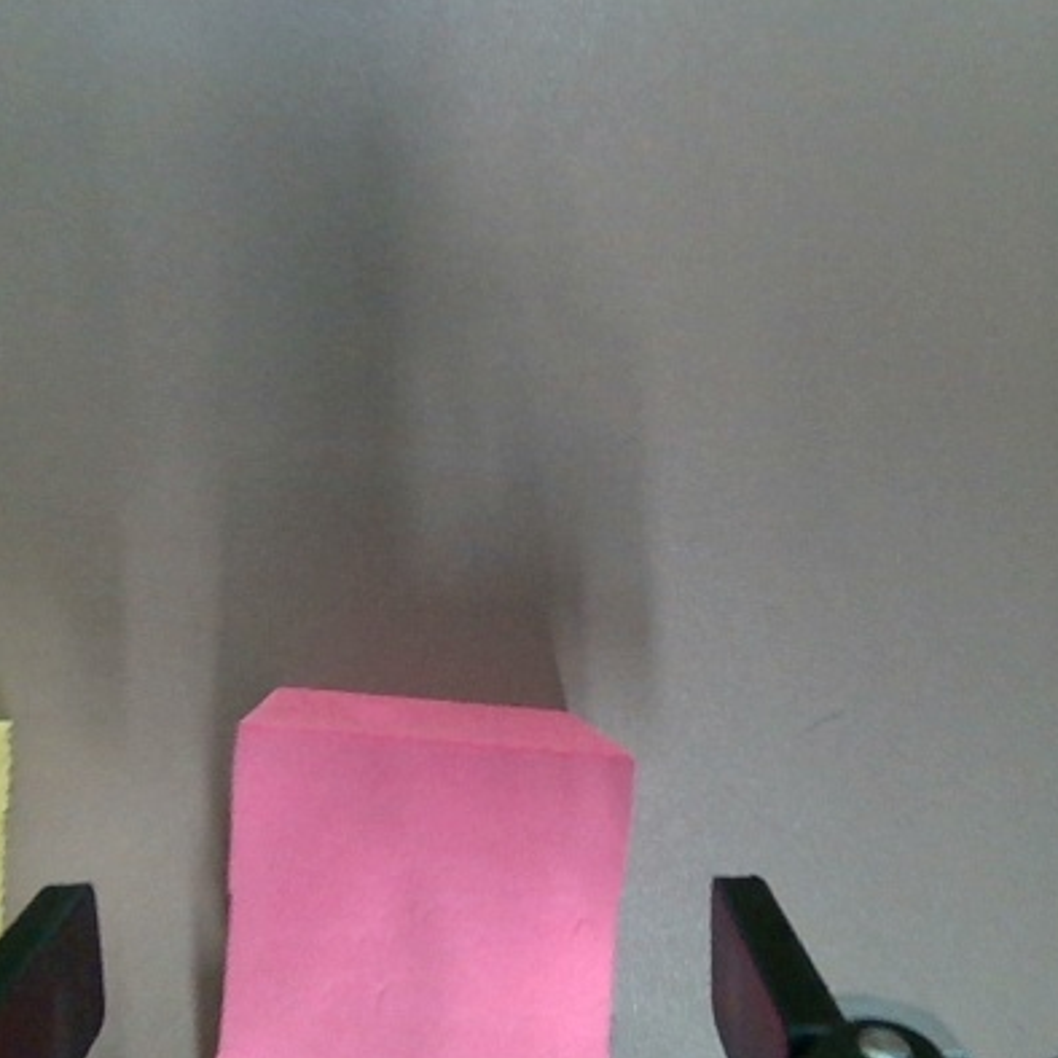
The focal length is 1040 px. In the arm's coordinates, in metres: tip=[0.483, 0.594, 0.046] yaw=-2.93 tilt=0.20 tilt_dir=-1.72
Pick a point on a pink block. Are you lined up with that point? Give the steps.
Pink block: at (417, 914)
Going straight down, the gripper lands at: (407, 892)
Gap right in the image ≈ 0.001 m
Gap up in the image ≈ 0.001 m
Image right, in the arm's axes = (cos(yaw), sin(yaw)) = (cos(-2.93), sin(-2.93)) = (-0.978, -0.210)
Image up, in the arm's axes = (-sin(yaw), cos(yaw)) = (0.210, -0.978)
Move = gap right * image right + gap up * image up = 0.001 * (-0.978, -0.210) + 0.001 * (0.210, -0.978) = (-0.001, -0.001) m
Target = tip + move = (0.483, 0.594) + (-0.001, -0.001) = (0.482, 0.593) m
Distance to move = sqrt((-0.001)^2 + (-0.001)^2) = 0.001 m
Lined up (within 0.02 m)? 0.001 < 0.02, so yes
